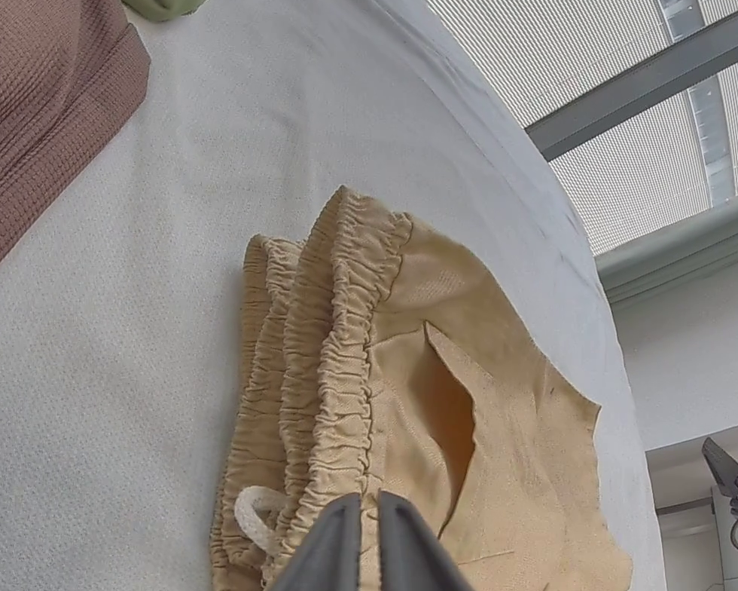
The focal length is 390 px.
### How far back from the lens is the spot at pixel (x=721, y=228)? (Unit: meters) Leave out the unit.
1.38

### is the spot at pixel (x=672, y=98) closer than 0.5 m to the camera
nope

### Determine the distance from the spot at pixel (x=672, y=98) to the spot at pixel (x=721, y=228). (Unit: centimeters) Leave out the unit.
68

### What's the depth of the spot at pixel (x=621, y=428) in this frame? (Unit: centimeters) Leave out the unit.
70

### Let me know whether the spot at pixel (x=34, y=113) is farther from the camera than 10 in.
nope

